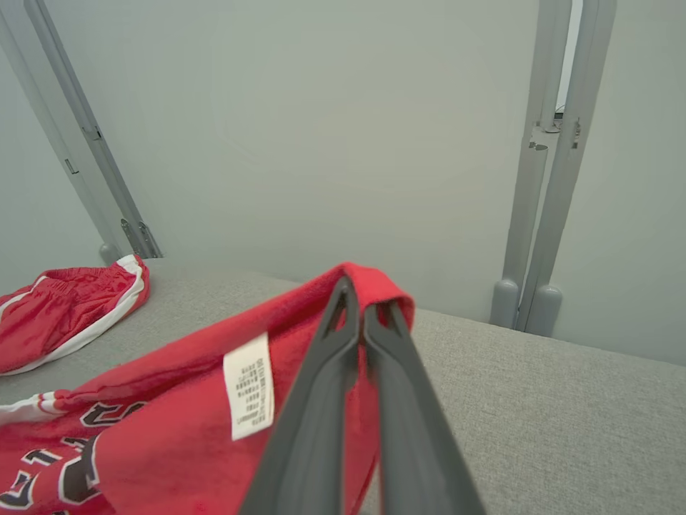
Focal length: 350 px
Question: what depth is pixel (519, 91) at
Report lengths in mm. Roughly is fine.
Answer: 461 mm.

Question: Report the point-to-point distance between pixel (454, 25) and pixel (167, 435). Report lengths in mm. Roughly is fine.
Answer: 539 mm.

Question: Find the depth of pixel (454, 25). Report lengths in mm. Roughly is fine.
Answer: 456 mm.

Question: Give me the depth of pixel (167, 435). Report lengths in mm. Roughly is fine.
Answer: 165 mm.

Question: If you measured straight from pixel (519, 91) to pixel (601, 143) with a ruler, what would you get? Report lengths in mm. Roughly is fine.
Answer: 127 mm.

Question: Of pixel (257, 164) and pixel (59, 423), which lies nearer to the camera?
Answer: Pixel (59, 423).

